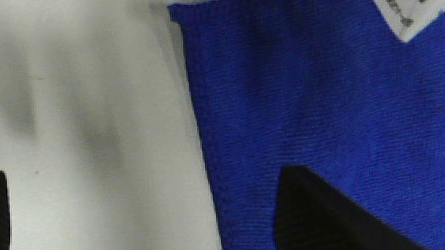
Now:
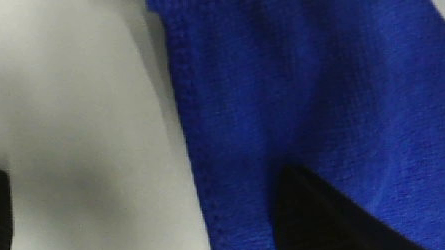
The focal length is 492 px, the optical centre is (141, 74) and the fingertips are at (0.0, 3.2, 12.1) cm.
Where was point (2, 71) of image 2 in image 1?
[59, 66]
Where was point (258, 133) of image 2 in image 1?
[254, 119]
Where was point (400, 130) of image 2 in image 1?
[367, 121]
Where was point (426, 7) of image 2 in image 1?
[382, 23]
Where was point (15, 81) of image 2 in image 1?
[68, 74]
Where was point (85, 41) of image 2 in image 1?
[122, 45]
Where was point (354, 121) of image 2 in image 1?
[329, 111]
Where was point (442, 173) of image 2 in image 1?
[405, 158]
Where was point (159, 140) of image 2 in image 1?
[176, 123]
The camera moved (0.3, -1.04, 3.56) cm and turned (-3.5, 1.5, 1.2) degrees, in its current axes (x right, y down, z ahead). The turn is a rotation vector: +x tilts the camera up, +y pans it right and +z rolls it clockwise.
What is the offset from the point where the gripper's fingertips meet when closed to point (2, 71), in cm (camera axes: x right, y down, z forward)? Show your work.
In image 1: (59, 66)
Lens distortion: small
Without the rotation = (59, 66) rotated by (3.5, -1.5, -1.2) degrees = (45, 38)
Disparity in x = 45 - 2 = 43 px
Pixels from centre = 45 - 141 = -96 px
Depth = (focal length · move right - pixels from centre · move ahead) / disparity = (492 · 0.3 - (-96) · 3.56) / 43 = (147.6 - (-341.76)) / 43 = 489.36 / 43 = 11.4 cm
Right of the camera = (x - centre x) · depth / focal length = (2 - 141) · 11.4 / 492 = -3.2 cm
Down from the camera = (y - centre y) · depth / focal length = (71 - 74) · 11.4 / 492 = -0.1 cm
Offset = (right, down, depth) - fingertips = (-3.2, -0.1, 11.4) - (0.0, 3.2, 12.1) = (-3.2, -3.3, -0.7) cm
If I closed now, would that point be between the fingertips? no
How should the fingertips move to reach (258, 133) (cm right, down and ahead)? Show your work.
In image 1: (254, 119)
Lens distortion: small
Without the rotation = (254, 119) rotated by (3.5, -1.5, -1.2) degrees = (241, 86)
Disparity in y = 86 - 133 = -47 px
Pixels from centre = 86 - 74 = 12 px
Depth = (focal length · move down - pixels from centre · move ahead) / disparity = (492 · (-1.04) - 12 · 3.56) / (-47) = (-511.68 - 42.72) / (-47) = -554.4 / (-47) = 11.8 cm
Right of the camera = (x - centre x) · depth / focal length = (258 - 141) · 11.8 / 492 = 2.8 cm
Down from the camera = (y - centre y) · depth / focal length = (133 - 74) · 11.8 / 492 = 1.4 cm
Offset = (right, down, depth) - fingertips = (2.8, 1.4, 11.8) - (0.0, 3.2, 12.1) = (2.8, -1.8, -0.3) cm
If I closed now, would that point be between the fingertips? no
